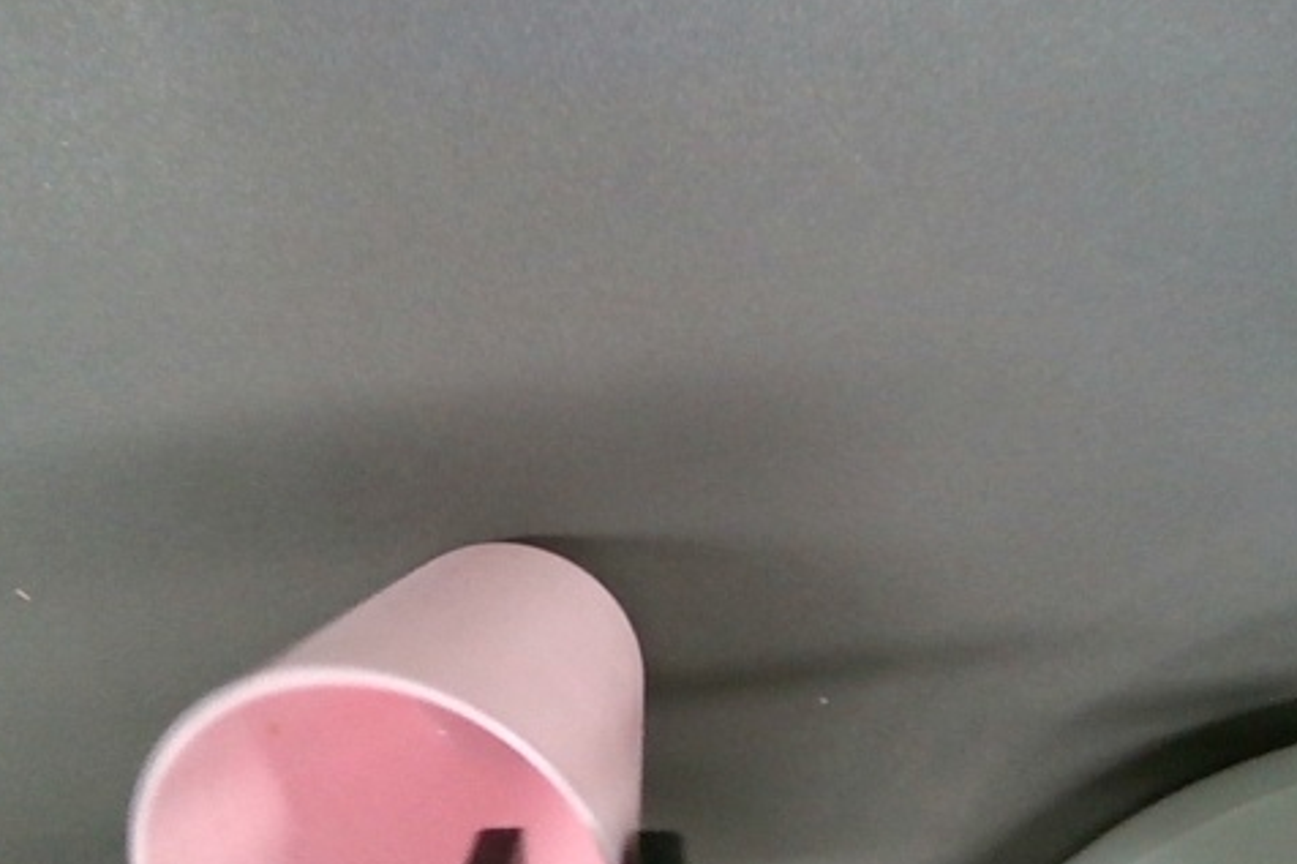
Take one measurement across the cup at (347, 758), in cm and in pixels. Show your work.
Physical size ≈ 6.2 cm
Edge pixels: (199, 703), (620, 861)
Apparent size = √((620 − 199)² + (861 − 703)²) = 450 px
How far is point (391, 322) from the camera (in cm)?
20.7
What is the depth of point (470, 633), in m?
0.157
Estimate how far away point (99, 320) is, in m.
0.210
